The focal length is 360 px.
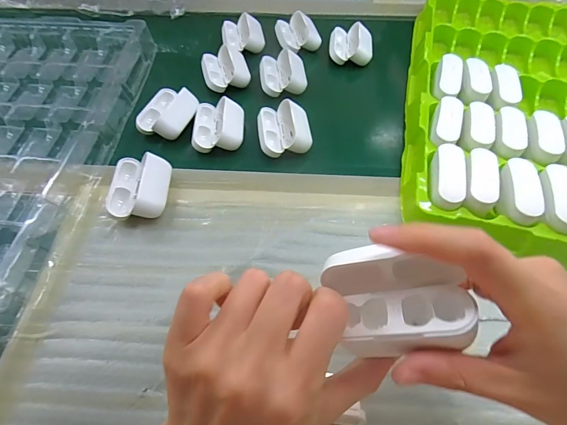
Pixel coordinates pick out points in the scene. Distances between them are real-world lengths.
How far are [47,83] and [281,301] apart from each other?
439 mm

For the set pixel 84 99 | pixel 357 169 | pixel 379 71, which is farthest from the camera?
pixel 379 71

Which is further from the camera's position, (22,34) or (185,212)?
(22,34)

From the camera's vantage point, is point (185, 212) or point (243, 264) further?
point (185, 212)

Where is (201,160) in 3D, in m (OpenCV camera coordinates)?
(-0.089, -0.057, 0.388)

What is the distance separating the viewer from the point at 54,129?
382 mm

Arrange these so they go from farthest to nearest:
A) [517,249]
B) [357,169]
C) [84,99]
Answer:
1. [84,99]
2. [357,169]
3. [517,249]

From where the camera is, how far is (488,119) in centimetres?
34.8

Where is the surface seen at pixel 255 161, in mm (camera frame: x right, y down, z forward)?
(-31, -56, 393)

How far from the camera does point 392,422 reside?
0.766 ft

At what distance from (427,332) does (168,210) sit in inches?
10.15

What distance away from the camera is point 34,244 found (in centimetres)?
31.2

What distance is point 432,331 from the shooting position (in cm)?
14.8

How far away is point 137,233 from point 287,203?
0.140 metres

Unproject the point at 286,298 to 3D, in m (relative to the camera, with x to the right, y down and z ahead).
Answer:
(0.001, 0.036, 0.151)

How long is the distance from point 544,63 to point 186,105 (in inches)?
17.54

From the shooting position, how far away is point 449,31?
0.460 m

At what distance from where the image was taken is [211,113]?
1.335ft

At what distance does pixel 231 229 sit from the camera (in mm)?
319

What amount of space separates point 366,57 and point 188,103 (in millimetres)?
230

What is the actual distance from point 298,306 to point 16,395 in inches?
9.11

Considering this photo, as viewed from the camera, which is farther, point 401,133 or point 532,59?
point 532,59

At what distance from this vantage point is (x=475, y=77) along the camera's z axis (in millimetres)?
384
